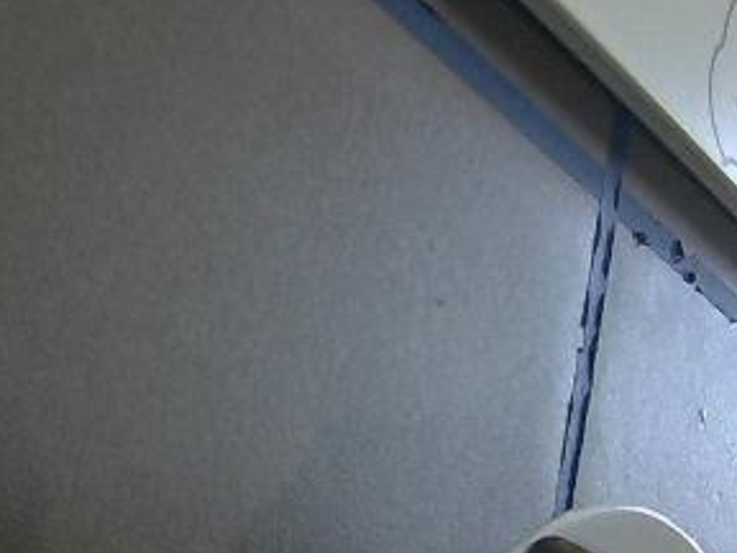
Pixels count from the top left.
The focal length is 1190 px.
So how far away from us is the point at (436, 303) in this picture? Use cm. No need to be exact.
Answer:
Approximately 27 cm.
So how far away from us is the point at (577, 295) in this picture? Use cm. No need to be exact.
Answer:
Approximately 32 cm.
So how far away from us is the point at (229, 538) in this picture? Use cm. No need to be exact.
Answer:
Approximately 21 cm.
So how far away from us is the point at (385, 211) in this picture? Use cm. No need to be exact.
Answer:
Approximately 25 cm.
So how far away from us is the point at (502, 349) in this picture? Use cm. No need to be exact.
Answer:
Approximately 29 cm.
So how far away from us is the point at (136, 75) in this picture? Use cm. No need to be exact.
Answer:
Approximately 20 cm.
